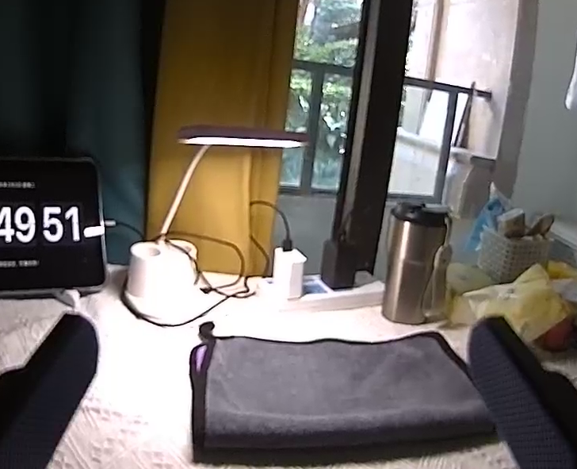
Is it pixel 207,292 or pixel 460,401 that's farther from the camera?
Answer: Pixel 207,292.
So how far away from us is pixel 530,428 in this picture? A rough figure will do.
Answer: ~9 cm.
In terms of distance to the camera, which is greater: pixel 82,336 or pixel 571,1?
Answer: Pixel 571,1.
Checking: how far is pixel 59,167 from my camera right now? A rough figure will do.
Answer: ~61 cm.
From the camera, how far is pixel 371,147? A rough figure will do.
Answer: ~82 cm.
